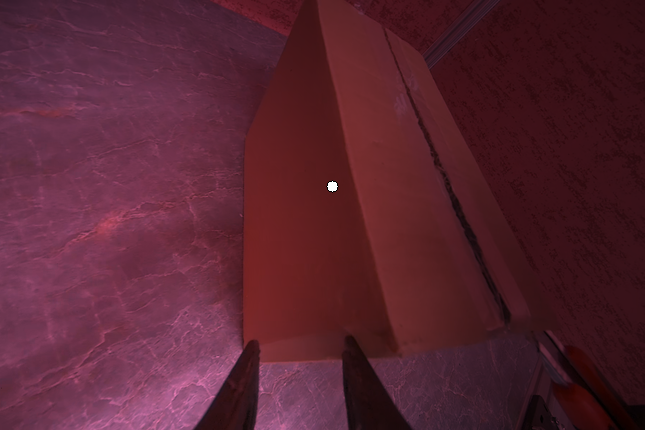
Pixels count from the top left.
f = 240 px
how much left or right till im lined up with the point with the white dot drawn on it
1.5 centimetres right
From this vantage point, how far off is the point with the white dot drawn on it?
around 11.1 centimetres
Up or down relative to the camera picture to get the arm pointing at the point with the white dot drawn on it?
up
